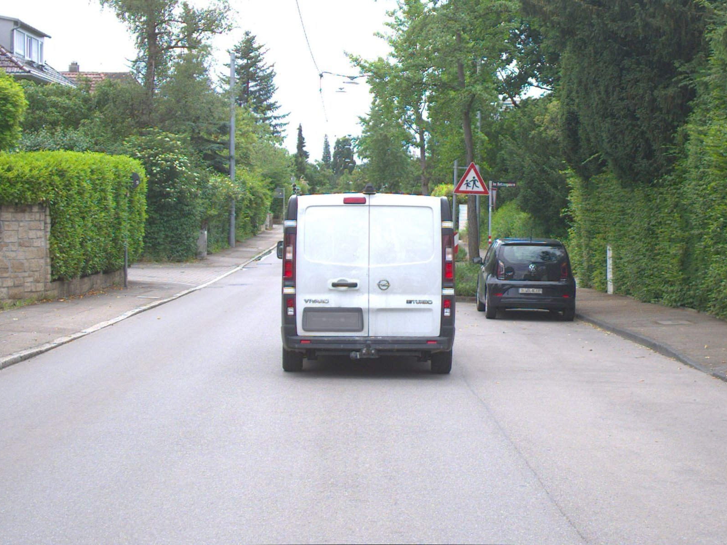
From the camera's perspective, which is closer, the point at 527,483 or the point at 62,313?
the point at 527,483

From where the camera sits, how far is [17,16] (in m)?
66.6

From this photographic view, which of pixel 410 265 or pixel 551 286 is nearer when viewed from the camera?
pixel 410 265

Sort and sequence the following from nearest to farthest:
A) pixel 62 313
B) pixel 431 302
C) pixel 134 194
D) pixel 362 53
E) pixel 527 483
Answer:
pixel 527 483 → pixel 431 302 → pixel 62 313 → pixel 134 194 → pixel 362 53

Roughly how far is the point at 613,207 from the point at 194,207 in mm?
22371

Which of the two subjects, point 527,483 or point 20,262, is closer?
point 527,483

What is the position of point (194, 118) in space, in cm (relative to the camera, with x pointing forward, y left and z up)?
(5942, 643, 584)

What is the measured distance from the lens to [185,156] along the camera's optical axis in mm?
54166

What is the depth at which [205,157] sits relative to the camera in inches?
2362

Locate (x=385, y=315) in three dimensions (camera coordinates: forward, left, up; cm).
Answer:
(1569, -22, -43)

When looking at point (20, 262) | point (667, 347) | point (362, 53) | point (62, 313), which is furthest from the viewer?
point (362, 53)

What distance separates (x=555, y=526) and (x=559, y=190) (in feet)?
168

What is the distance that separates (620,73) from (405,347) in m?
15.5

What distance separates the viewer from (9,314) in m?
25.8

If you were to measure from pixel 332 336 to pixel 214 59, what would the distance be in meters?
45.1

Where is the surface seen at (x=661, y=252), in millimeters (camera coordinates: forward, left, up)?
(30629, -5878, 393)

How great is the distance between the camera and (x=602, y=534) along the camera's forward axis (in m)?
7.95

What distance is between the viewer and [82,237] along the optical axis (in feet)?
105

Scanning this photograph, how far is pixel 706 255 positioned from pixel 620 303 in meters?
3.63

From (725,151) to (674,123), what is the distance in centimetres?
340

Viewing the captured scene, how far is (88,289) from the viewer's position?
34021mm

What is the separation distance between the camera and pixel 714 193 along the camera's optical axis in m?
25.9

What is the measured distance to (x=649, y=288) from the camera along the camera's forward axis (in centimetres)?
3276
